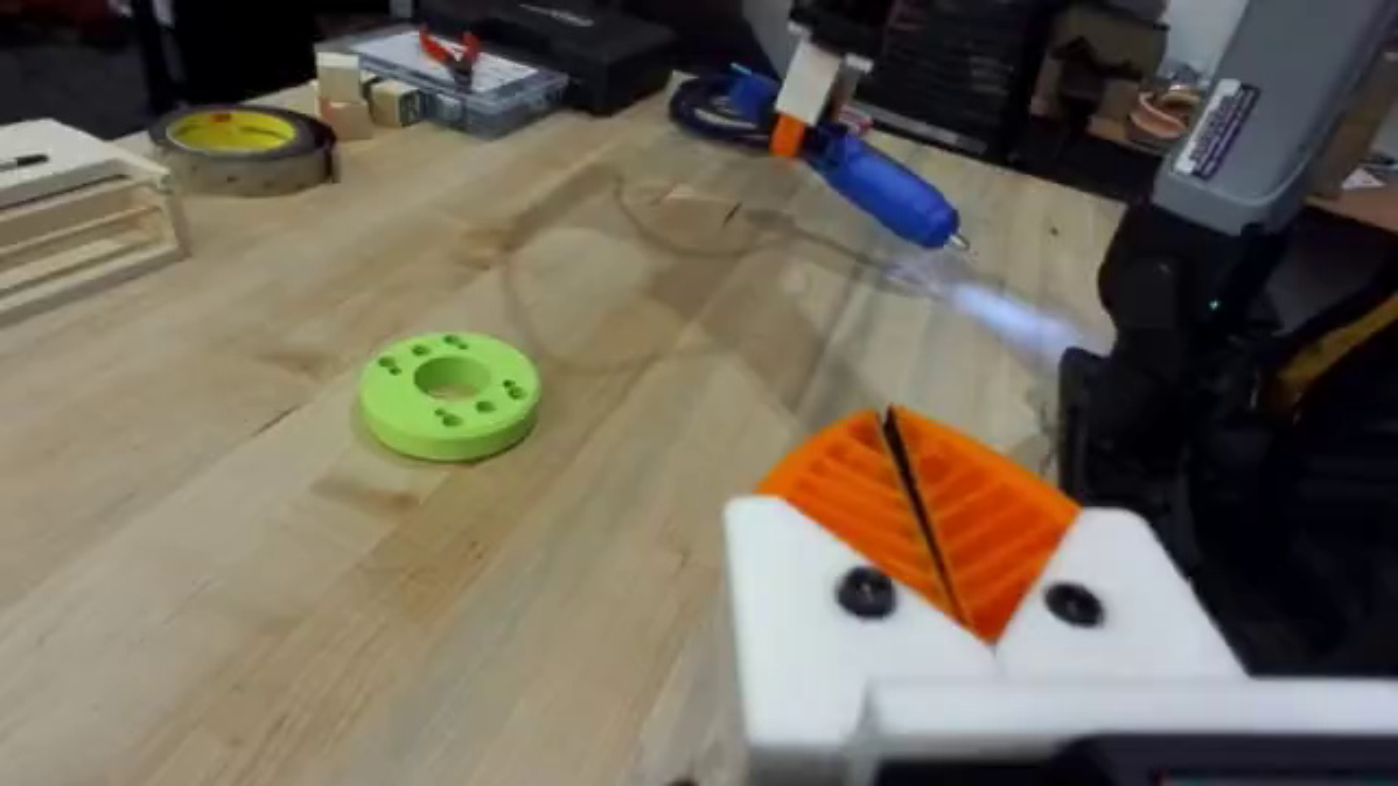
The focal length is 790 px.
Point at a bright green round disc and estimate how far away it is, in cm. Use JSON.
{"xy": [448, 385], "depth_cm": 42.2}
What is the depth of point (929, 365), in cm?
53.6
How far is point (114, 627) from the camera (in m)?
0.29
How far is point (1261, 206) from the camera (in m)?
0.36
